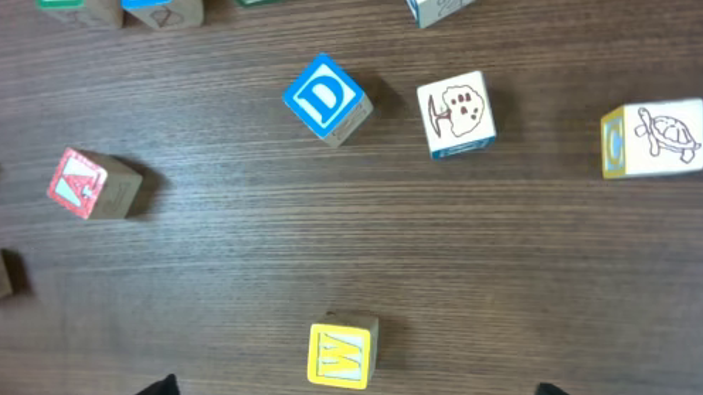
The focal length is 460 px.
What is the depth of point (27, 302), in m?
0.29
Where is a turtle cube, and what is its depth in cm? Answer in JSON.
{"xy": [652, 132], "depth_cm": 19.2}
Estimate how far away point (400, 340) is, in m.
0.25
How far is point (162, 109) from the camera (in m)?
0.27
